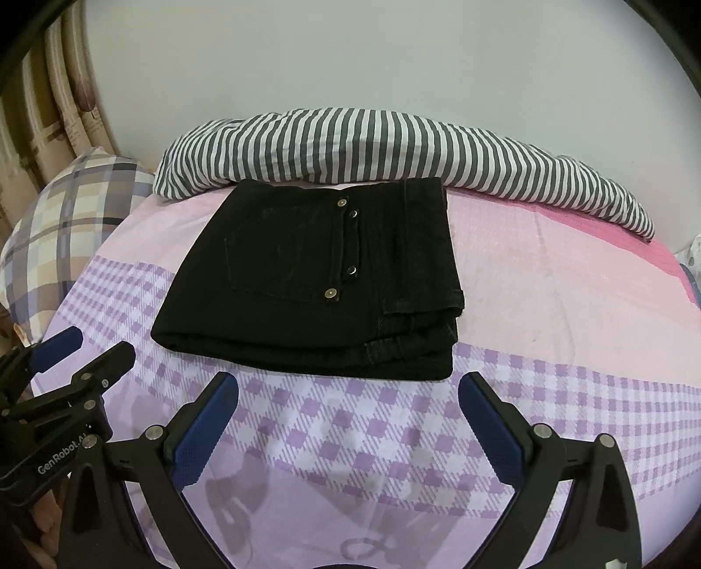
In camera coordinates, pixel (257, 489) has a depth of 148 millimeters.
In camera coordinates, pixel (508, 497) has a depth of 127 millimeters.
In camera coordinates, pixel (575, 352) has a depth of 189 millimeters.
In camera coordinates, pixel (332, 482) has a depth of 152 millimeters.
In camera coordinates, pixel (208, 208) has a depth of 367 millimeters.
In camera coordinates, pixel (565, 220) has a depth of 314 millimeters.
